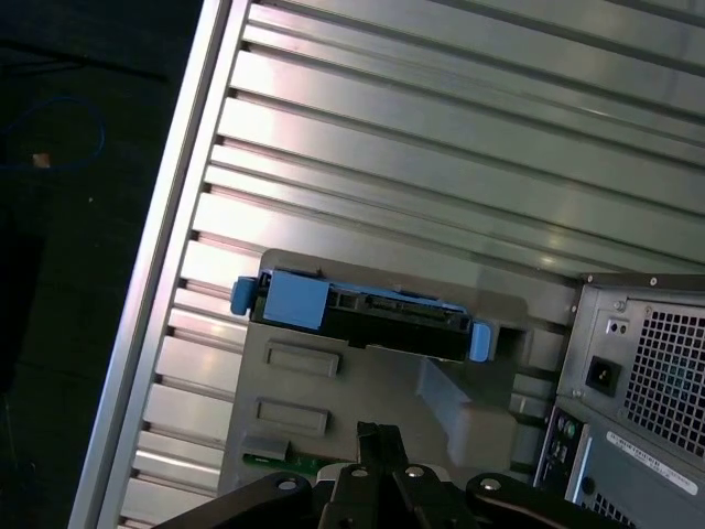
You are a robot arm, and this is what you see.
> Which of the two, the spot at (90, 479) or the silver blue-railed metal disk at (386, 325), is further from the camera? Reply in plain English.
The spot at (90, 479), by depth.
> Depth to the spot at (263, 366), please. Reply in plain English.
It's roughly 34.2 cm from the lens.
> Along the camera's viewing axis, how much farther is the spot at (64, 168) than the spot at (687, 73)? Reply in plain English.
Roughly 81.3 cm farther from the camera.
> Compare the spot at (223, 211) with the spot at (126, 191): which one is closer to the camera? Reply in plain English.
It looks like the spot at (223, 211) is nearer.
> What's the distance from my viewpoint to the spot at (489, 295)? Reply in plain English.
The camera is 34.9 cm from the spot at (489, 295).
